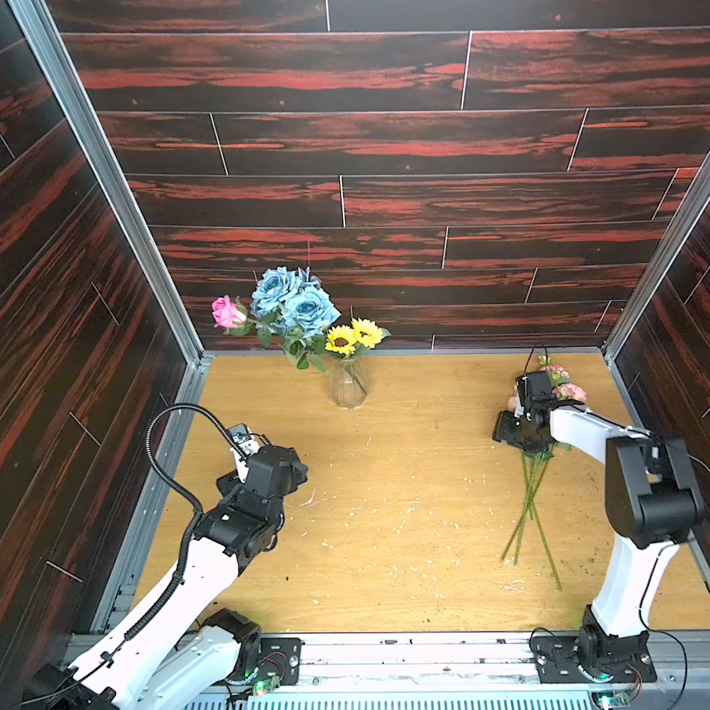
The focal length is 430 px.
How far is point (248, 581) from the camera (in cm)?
84.4
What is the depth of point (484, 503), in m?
0.941
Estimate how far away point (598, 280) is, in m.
1.076
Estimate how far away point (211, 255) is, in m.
1.005
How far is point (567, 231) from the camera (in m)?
0.962
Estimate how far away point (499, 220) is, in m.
0.939
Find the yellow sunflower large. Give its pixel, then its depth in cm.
(340, 339), 97.4 cm
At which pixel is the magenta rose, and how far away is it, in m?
(226, 313), 0.744 m
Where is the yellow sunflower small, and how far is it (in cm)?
(368, 332), 96.0 cm
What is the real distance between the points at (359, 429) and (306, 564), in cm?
33.5
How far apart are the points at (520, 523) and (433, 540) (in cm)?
18.9
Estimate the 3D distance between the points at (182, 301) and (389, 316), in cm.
53.9
